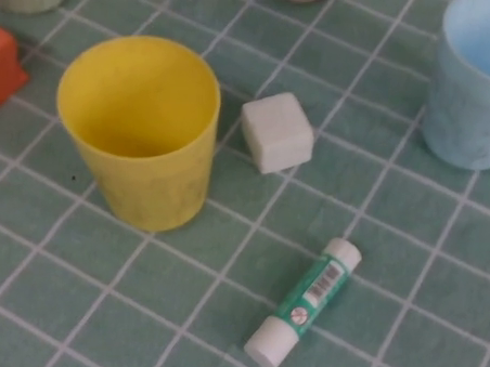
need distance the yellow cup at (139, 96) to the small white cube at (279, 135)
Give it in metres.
0.091 m
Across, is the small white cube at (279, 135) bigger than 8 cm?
Nope
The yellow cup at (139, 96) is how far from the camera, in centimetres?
39.3 cm
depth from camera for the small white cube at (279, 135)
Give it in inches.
16.5 in
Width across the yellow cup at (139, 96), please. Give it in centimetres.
8.2 cm
